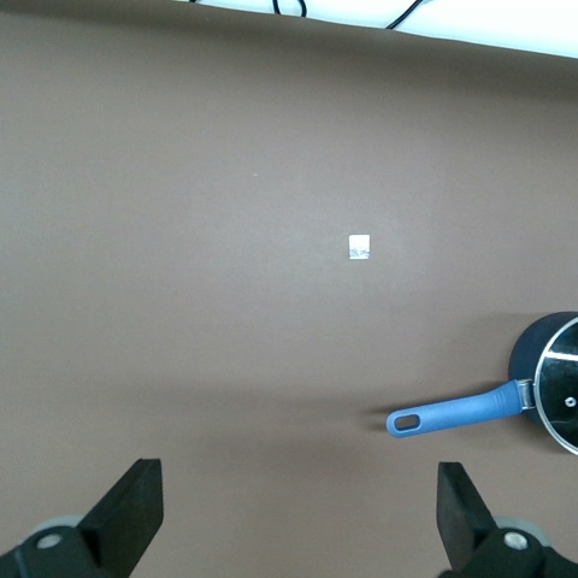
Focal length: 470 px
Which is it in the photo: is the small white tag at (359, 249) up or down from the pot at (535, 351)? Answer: up
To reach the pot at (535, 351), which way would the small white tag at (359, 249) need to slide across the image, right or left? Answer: right
